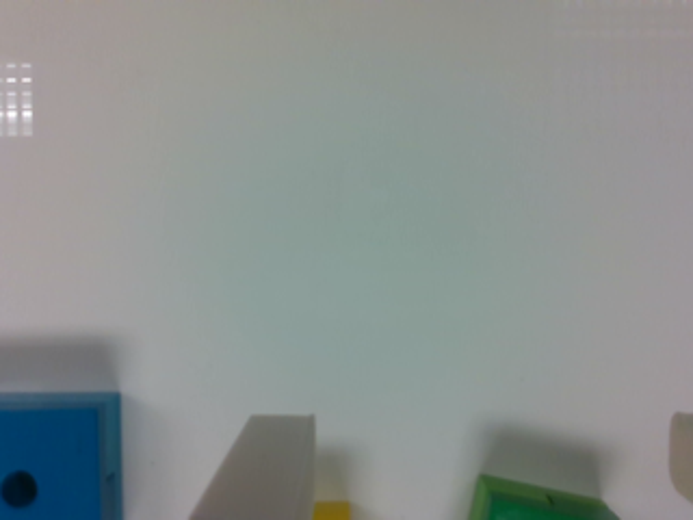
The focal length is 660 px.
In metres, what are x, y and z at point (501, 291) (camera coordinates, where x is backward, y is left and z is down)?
(-0.310, -0.071, 0.015)

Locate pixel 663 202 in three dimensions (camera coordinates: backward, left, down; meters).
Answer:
(-0.308, -0.145, -0.026)

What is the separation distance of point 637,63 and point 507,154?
0.071m

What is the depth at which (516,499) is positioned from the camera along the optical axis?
0.947 feet

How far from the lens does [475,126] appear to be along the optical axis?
307 millimetres

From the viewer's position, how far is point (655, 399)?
1.024 feet

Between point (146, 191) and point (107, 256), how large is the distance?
0.116ft

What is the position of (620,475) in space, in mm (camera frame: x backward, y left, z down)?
(-314, -128, 102)

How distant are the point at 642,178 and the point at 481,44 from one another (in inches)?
3.78

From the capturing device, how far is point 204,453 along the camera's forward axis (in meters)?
0.315

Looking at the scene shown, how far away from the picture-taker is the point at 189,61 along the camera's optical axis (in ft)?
1.006

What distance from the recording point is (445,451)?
1.031 ft

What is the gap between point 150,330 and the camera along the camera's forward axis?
0.312m

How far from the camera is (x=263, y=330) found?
1.023ft

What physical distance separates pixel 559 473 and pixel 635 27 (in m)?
0.209

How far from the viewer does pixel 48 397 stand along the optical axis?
0.998ft

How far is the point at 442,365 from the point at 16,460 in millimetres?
192

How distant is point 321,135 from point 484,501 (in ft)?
0.589
